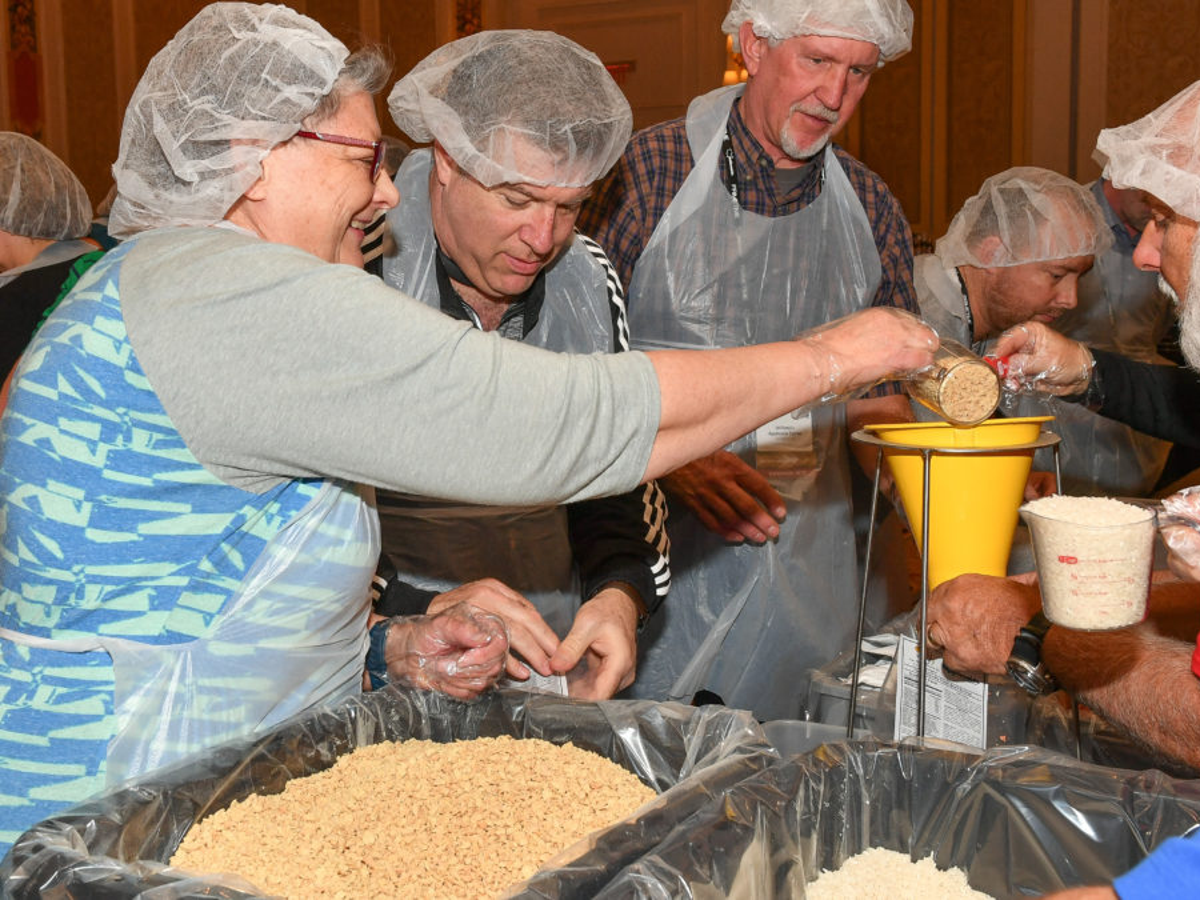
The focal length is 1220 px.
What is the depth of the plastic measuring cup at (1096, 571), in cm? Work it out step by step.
Edges: (1020, 516), (1156, 516)
Physical size ≈ 12.5 cm
Apparent size = 1156 - 1020 = 136 px
Distance = focal length × physical size / apparent size = 1220 × 12.5 / 136 = 112.1 cm
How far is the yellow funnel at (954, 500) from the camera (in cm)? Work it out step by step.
Edges: (855, 439), (1058, 439)
Physical size ≈ 25.5 cm
Apparent size = 1058 - 855 = 203 px
Distance = focal length × physical size / apparent size = 1220 × 25.5 / 203 = 153.3 cm
